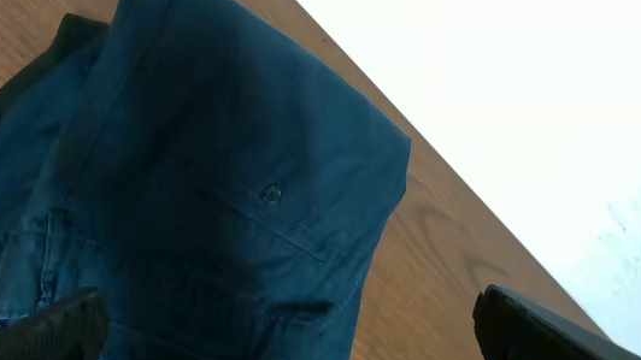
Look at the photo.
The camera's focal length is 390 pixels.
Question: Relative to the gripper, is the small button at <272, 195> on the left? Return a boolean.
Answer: True

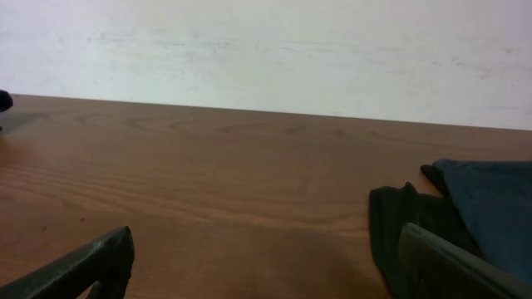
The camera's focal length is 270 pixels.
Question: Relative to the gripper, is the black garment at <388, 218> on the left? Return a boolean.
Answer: False

